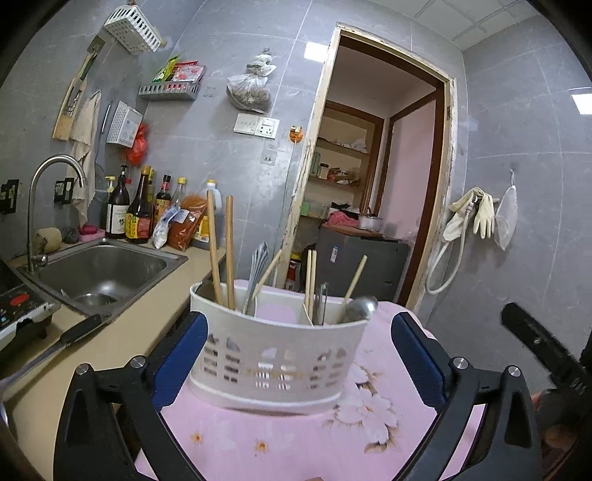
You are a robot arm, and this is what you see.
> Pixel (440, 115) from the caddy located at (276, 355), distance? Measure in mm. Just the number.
1396
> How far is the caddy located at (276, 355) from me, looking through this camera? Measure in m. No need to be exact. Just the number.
0.19
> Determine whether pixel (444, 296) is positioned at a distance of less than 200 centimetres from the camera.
Yes.
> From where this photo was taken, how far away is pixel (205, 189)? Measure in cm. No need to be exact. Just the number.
76
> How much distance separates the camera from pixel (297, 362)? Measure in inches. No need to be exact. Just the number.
8
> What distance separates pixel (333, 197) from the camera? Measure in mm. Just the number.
2215
